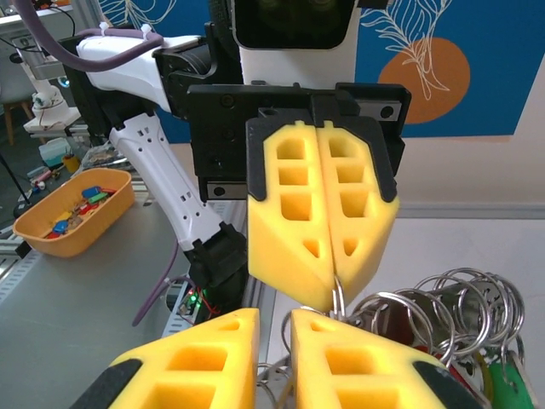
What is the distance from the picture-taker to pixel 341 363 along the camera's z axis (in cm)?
7.2

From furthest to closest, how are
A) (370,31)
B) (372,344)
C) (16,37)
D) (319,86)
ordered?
(16,37)
(370,31)
(319,86)
(372,344)

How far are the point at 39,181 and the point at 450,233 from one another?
2.807m

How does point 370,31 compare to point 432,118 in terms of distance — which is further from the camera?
point 432,118

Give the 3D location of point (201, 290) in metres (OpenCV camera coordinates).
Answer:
(-0.113, 0.141, 0.547)

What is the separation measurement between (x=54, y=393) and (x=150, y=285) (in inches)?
7.99

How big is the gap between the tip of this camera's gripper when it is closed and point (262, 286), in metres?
0.507

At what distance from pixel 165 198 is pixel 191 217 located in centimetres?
4.2

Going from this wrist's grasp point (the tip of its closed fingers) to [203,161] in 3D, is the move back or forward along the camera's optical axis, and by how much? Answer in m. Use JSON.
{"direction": "forward", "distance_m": 0.060}

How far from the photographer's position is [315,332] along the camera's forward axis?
7.5 centimetres

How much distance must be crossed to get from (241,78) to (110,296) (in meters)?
0.512

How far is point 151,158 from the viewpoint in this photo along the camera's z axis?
439 mm

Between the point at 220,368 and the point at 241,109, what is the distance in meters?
0.100

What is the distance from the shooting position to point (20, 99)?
276.0 cm

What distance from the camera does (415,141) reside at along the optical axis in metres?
0.685

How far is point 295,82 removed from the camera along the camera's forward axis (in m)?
0.149

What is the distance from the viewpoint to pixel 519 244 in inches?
23.63

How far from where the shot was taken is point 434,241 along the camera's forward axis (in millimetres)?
628

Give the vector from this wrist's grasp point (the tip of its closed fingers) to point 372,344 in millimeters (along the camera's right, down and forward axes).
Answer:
(20, -4, -24)

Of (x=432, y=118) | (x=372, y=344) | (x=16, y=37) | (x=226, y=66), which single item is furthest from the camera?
(x=16, y=37)

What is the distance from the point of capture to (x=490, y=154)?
686 millimetres

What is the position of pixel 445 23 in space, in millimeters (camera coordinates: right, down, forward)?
(287, -297, 544)

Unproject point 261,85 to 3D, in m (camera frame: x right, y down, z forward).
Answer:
(-0.004, -0.050, 0.140)

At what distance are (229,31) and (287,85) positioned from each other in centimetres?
9.3

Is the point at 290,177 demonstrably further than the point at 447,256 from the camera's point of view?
No

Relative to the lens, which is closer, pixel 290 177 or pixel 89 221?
pixel 290 177

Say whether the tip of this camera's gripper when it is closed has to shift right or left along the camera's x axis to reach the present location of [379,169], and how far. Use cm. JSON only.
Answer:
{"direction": "right", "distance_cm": 3.6}
